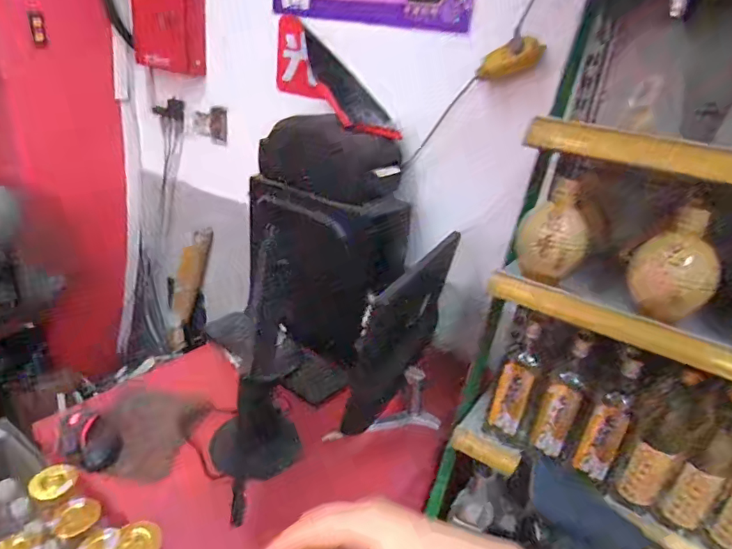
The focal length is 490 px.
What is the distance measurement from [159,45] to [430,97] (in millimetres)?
945

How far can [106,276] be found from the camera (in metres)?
2.055

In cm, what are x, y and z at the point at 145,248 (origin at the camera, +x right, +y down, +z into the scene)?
(-89.3, -10.5, 198.4)

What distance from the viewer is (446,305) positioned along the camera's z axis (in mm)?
1240

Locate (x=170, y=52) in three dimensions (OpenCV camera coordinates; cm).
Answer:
(-61.9, -70.2, 154.8)

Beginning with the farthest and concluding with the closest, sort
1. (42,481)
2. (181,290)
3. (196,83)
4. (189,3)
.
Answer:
1. (181,290)
2. (196,83)
3. (189,3)
4. (42,481)

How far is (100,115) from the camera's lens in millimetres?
1822

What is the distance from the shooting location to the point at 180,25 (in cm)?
147.7

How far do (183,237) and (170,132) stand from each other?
397 millimetres

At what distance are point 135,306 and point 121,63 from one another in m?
0.963

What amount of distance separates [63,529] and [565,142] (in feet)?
3.305

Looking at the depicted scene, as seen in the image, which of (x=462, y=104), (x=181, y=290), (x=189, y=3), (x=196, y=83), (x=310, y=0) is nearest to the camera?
(x=462, y=104)

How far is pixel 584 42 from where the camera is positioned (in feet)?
2.814

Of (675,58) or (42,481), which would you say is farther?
(42,481)

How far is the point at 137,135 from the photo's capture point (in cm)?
180.4

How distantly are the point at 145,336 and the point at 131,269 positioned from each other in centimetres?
29.5

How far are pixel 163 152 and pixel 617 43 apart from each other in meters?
1.506

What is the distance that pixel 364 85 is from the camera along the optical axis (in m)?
1.260

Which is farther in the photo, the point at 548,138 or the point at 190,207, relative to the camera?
the point at 190,207

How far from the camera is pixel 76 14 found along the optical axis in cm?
165.1

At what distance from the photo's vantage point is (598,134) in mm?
794

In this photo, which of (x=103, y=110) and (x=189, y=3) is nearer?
(x=189, y=3)

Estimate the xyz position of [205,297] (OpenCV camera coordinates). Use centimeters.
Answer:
(-65.0, 9.2, 197.6)
